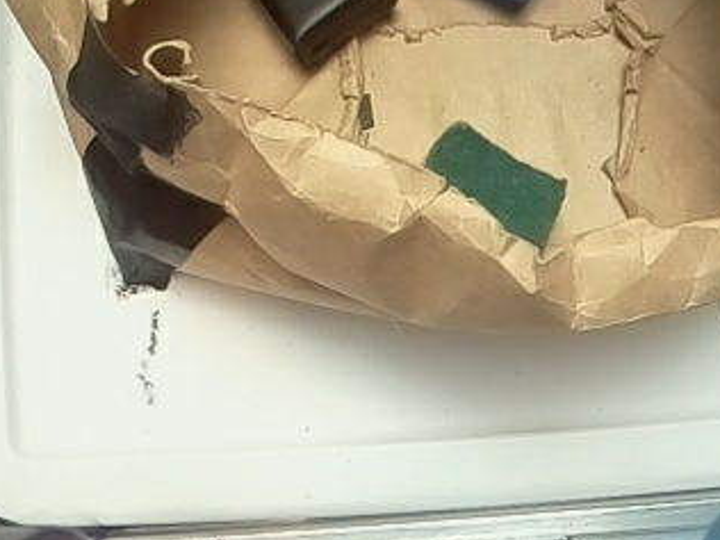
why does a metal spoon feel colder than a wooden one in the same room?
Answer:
Metal conducts heat away from your hand faster than wood does.
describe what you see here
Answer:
An open brown paper bag with black patches on its side sits on a white surface, with a green rectangular piece and a dark object inside it.
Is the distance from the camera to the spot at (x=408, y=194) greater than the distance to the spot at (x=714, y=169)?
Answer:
no
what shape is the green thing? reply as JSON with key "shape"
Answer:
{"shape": "rectangle"}
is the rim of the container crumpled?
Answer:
Yes, it's crumpled.
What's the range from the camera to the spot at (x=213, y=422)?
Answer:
29 centimeters
